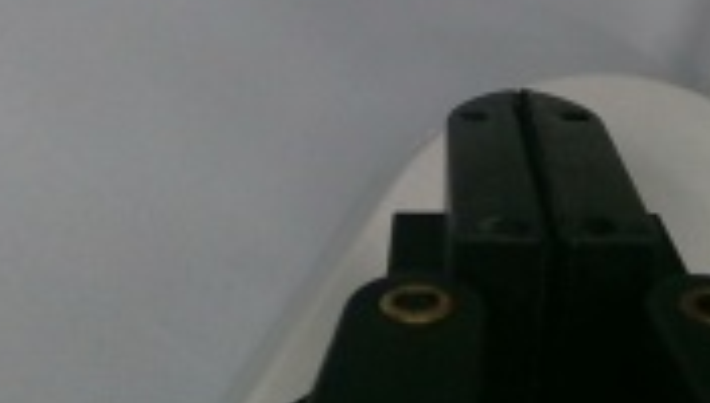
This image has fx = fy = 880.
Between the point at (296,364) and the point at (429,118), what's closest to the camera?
the point at (296,364)
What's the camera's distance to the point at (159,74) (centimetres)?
approx. 16.8cm
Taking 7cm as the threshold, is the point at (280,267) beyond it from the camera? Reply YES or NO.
YES
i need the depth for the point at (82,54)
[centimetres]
approx. 16.6cm
